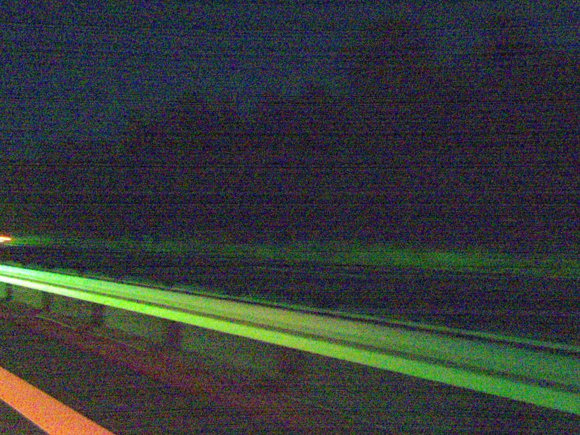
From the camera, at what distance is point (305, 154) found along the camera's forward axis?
39.4m

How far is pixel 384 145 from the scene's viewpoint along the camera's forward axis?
101 feet

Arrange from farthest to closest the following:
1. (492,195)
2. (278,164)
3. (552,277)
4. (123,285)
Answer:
(278,164), (492,195), (552,277), (123,285)

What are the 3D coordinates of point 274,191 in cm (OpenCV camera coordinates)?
(-120, -216, 4140)

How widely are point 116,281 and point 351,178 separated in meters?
19.9

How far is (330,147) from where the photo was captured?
36.5 meters

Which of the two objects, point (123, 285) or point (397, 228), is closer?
point (123, 285)

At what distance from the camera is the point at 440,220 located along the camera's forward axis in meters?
28.6

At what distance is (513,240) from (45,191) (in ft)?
213

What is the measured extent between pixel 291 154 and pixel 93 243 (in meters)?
22.7

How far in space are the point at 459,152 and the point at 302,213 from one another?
12.9 m

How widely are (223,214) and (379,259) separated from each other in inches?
763

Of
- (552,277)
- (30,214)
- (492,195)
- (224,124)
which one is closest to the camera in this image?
(552,277)

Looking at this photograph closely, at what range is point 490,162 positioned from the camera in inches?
1004

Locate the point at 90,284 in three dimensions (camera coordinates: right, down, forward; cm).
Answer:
(-541, 178, 1385)

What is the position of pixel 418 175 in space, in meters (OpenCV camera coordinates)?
(8.07, -2.55, 30.37)

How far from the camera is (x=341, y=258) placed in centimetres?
2785

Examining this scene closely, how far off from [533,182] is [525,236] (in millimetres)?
2818

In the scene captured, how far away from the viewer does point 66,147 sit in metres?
71.5

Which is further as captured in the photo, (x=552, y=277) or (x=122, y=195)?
(x=122, y=195)

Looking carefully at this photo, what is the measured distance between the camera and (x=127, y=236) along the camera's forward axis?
54946 millimetres

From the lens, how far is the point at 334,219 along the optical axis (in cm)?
3409

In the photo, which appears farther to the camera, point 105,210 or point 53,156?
point 53,156
